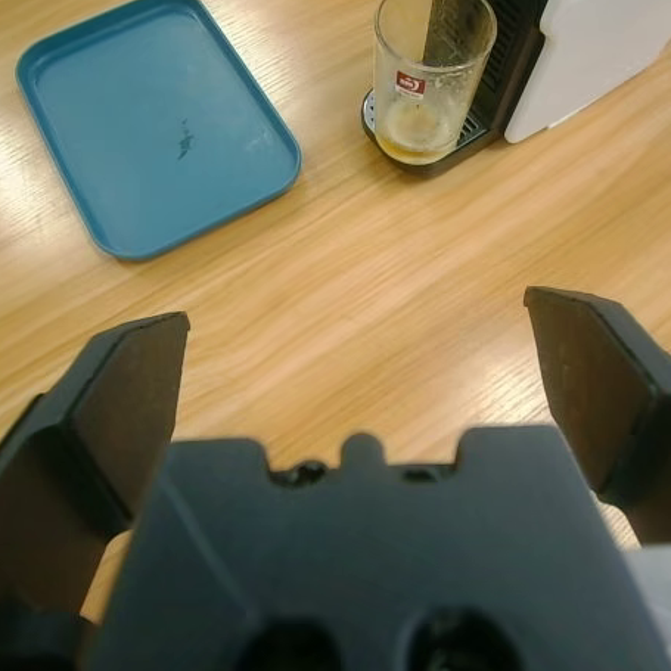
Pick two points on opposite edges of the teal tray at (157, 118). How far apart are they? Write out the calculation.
True span ≈ 17.2 cm
Opposite edges: (58, 167), (249, 75)
Span in the image = sqrt((249 - 58)^2 + (167 - 75)^2) = 212 px
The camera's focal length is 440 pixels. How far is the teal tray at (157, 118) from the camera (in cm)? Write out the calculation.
Distance = focal length * true span / span in the image = 440 * 17.2 / 212 = 35.7 cm
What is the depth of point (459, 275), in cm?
33.2
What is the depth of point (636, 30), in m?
0.310
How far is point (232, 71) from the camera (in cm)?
37.6
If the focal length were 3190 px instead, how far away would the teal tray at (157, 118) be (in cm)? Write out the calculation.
Distance = focal length * true span / span in the image = 3190 * 17.2 / 212 = 258.8 cm
